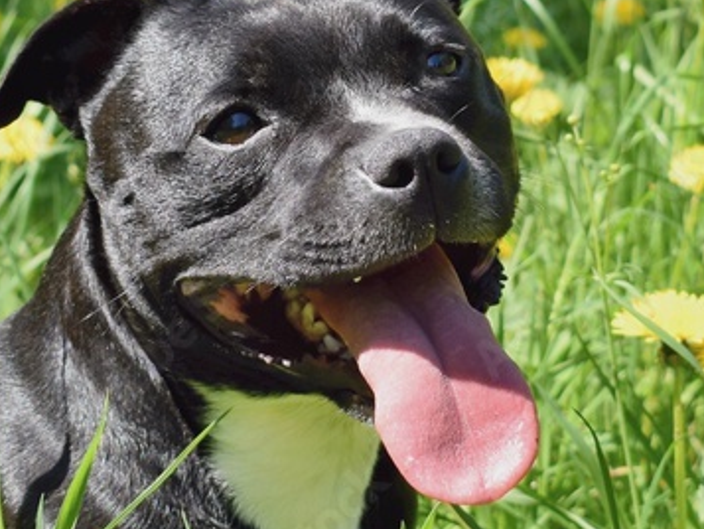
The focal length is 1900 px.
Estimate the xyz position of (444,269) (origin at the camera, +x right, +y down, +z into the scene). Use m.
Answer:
(0.11, 0.01, 2.33)

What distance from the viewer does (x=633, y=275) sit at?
3112 mm

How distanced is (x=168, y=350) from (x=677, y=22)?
2.12 metres

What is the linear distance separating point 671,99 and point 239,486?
1.54 meters

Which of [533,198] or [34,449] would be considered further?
[533,198]

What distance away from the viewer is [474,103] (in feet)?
8.24

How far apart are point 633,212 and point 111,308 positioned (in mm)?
1077

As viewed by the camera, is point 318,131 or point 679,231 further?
point 679,231

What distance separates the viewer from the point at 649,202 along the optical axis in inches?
133

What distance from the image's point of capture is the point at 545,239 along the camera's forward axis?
3457mm

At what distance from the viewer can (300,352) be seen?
2.34 metres

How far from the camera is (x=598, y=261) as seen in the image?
2867 millimetres

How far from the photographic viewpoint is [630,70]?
3.43 m

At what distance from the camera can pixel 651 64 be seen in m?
4.01

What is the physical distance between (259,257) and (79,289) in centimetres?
28

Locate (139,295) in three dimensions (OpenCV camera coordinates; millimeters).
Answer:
(-260, 38, 2325)

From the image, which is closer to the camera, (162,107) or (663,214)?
(162,107)

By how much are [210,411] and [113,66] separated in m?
0.51

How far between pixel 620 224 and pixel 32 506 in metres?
1.37

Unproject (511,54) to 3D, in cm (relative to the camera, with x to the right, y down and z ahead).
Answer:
(37, -49, 446)

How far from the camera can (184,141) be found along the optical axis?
7.70 ft
